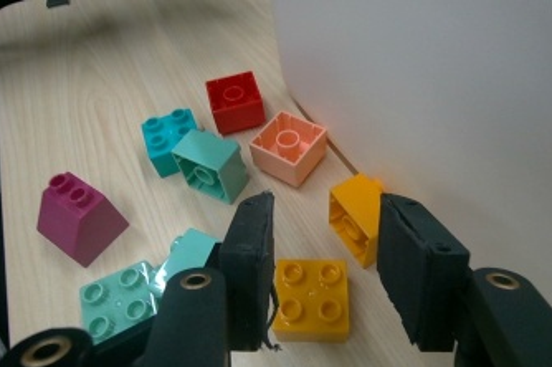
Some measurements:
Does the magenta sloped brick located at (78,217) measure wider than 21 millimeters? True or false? true
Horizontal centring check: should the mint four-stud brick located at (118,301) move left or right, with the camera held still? right
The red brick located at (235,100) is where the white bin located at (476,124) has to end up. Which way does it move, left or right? left
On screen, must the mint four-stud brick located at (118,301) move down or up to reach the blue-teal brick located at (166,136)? up
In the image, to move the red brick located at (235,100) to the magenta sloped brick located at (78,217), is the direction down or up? down
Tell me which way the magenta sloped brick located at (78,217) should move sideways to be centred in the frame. right
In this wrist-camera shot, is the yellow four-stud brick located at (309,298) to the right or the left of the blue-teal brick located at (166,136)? right
